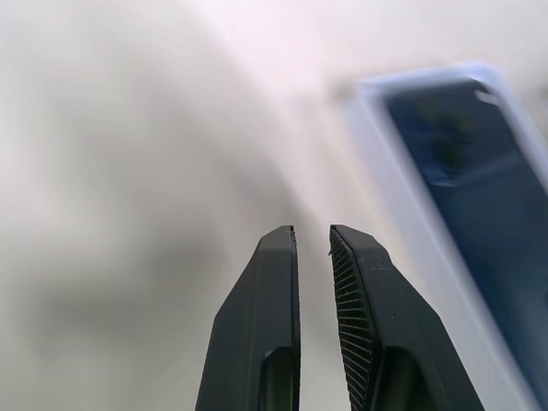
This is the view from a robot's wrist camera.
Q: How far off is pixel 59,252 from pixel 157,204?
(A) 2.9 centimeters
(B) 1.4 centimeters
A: (A) 2.9 centimeters
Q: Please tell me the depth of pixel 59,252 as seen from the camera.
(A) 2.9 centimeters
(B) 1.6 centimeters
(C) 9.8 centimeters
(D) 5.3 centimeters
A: (C) 9.8 centimeters
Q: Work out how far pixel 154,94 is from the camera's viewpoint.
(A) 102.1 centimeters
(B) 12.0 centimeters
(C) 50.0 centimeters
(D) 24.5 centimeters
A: (B) 12.0 centimeters
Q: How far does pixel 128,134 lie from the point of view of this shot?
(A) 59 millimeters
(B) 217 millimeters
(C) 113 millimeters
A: (C) 113 millimeters
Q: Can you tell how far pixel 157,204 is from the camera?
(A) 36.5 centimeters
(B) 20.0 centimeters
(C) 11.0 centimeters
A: (C) 11.0 centimeters
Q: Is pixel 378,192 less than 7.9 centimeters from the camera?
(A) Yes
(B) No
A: (B) No
